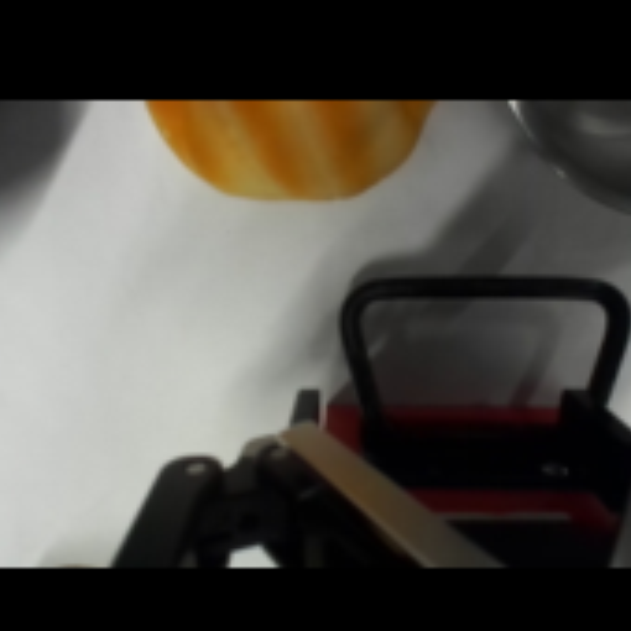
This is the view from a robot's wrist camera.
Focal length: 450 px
What's the camera depth reading for the surface at x=499, y=399?
[a] 120 mm
[b] 192 mm
Answer: b
Please tell me the depth of the surface at x=257, y=476 as seen from the camera.
[a] 71 mm
[b] 107 mm
Answer: b
From the camera's point of view, is the surface at x=324, y=465 or the surface at x=629, y=206 farther away?
[a] the surface at x=629, y=206
[b] the surface at x=324, y=465
Answer: a
Are the camera and the surface at x=157, y=350 separated by more than 450 mm?
[a] Yes
[b] No
Answer: b
